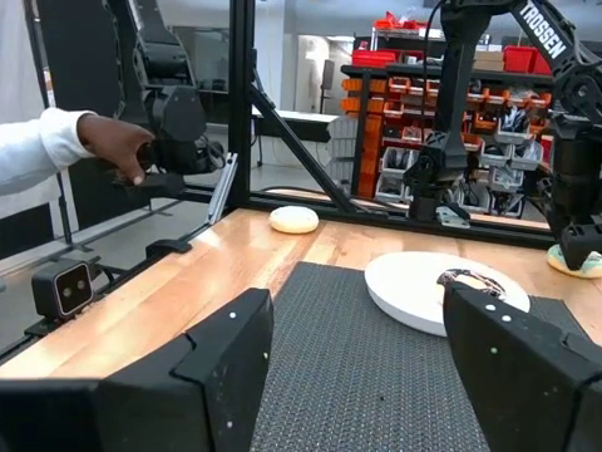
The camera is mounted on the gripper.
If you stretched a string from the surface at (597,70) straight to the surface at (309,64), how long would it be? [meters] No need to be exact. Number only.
4.12

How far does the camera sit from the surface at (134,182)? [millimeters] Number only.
505

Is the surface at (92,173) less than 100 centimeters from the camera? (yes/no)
No

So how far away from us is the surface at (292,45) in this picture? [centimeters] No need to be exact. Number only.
429

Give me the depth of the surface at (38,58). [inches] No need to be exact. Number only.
83

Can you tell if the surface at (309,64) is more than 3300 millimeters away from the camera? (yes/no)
Yes

